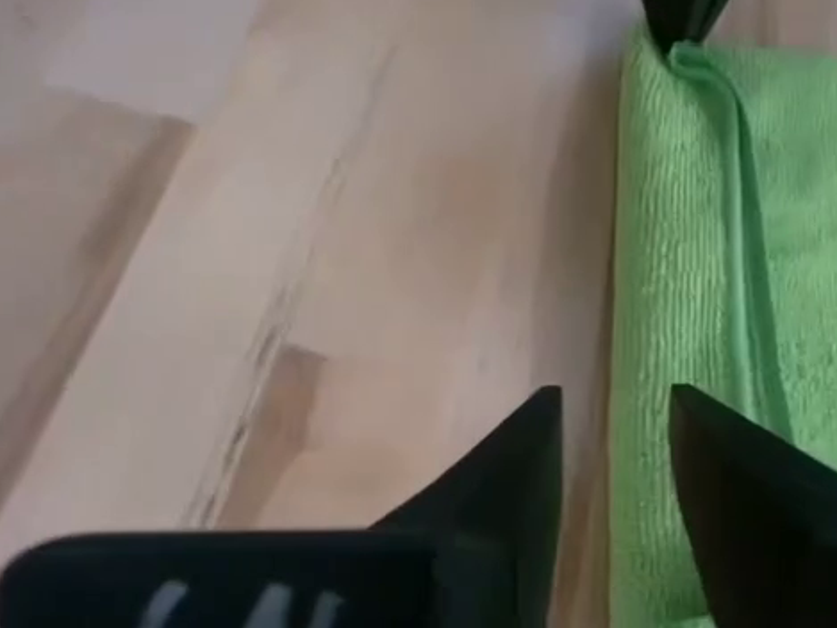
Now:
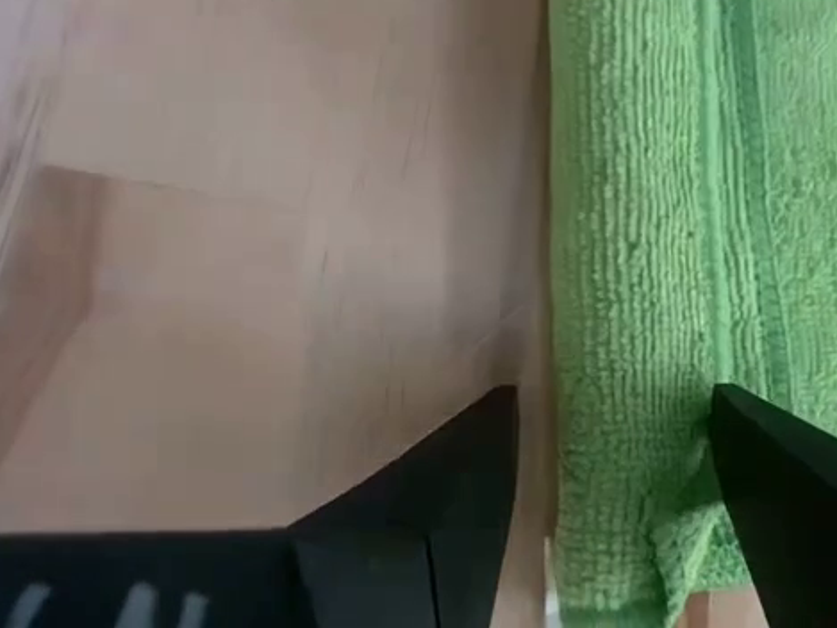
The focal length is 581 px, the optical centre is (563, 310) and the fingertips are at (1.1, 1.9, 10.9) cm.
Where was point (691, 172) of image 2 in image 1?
[713, 355]
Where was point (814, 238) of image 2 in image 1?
[815, 411]
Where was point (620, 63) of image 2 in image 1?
[655, 281]
